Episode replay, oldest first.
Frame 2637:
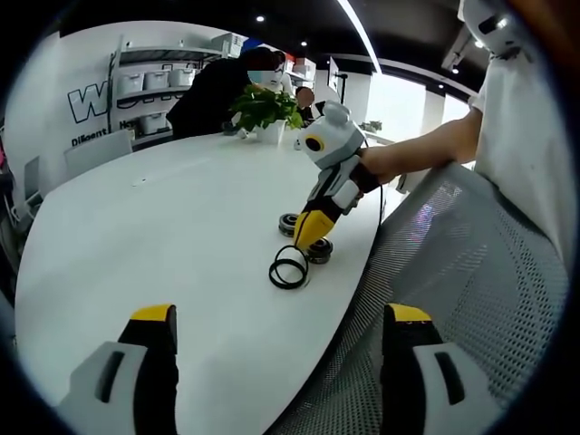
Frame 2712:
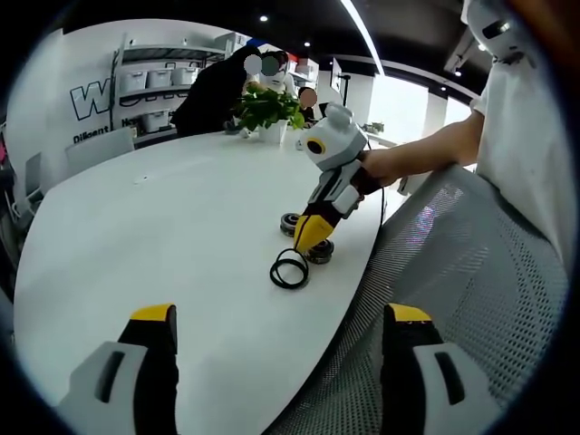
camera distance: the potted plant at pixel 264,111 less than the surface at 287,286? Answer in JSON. {"answer": false}
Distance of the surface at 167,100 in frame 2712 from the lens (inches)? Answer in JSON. {"answer_in": 75.7}
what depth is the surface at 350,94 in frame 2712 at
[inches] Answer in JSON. {"answer_in": 174.2}
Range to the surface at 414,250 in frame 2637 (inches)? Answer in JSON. {"answer_in": 8.4}
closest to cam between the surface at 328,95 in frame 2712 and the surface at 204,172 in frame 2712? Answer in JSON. {"answer": "surface at 204,172 in frame 2712"}
